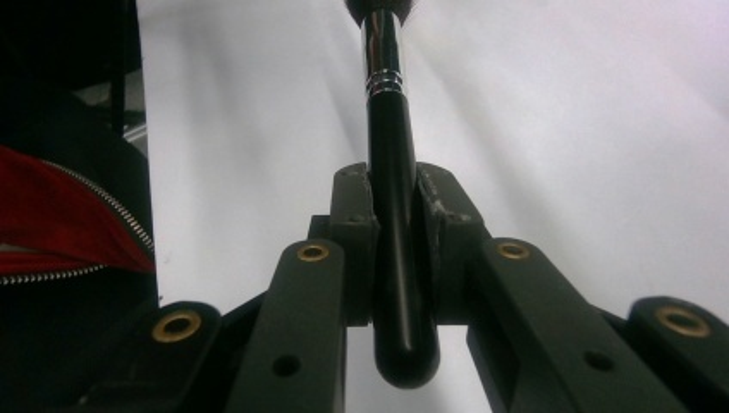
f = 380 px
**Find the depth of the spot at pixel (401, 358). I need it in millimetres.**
67 mm or so.

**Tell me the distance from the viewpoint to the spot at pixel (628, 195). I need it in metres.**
It's about 0.157 m away.

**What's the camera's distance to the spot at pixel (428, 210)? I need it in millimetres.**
Roughly 74 mm from the viewpoint.

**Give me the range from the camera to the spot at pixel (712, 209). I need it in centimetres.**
The depth is 14.7 cm.

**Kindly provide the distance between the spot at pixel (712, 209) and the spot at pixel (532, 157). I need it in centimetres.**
I get 7.0 cm.

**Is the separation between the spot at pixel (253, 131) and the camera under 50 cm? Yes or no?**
yes

